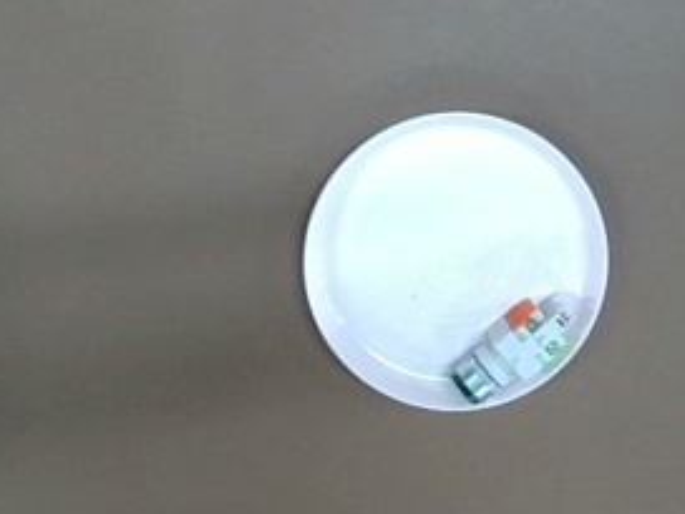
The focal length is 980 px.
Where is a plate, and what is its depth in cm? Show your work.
Location: (457, 217)
Edge pixels: (303, 262), (608, 262)
Size in pixels = 608 - 303 = 305 px
Physical size ≈ 18.7 cm
Depth = focal length × physical size / size in pixels = 980 × 18.7 / 305 = 60.1 cm
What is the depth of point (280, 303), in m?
0.616
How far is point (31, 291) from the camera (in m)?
0.617
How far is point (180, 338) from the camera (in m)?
0.620
